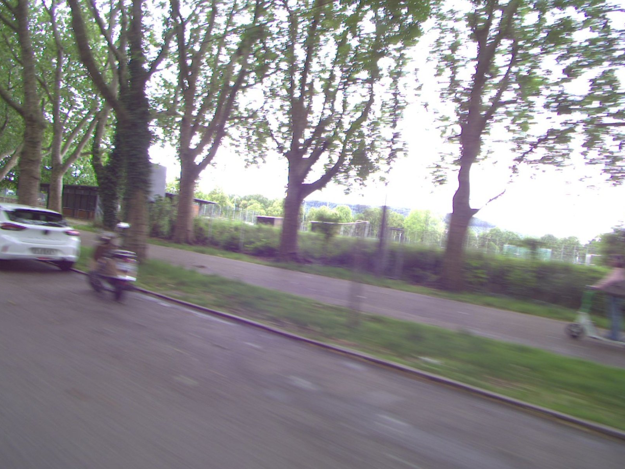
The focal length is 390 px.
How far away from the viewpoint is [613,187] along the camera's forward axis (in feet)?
61.2

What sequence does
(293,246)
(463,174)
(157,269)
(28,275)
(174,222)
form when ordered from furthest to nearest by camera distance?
(174,222), (293,246), (463,174), (157,269), (28,275)

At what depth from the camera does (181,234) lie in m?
21.0

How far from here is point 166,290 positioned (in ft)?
28.7

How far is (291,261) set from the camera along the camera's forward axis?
16.8 meters

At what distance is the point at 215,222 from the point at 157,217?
3687 mm

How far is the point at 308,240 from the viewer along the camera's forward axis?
21.2 m

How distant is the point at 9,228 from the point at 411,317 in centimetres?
868

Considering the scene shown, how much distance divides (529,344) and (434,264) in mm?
9187

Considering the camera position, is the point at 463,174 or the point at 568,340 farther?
the point at 463,174

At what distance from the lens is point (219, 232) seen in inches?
959

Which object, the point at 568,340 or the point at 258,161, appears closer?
the point at 568,340

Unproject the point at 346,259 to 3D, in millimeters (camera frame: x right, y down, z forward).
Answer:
(1562, 1107, 17298)

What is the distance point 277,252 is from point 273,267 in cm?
335

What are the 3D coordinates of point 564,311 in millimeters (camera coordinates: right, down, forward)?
(7136, 2087, 10423)

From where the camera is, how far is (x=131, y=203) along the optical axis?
11161 millimetres

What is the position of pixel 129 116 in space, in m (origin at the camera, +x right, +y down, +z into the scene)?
(-4.94, -3.08, 10.90)

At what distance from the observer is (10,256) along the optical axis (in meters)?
8.75

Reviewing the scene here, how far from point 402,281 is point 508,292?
3833 millimetres

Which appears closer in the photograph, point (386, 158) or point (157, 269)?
point (386, 158)

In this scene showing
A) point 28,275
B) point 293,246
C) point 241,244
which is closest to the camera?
point 28,275

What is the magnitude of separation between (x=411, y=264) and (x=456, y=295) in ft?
15.3

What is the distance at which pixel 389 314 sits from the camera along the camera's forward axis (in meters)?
8.53
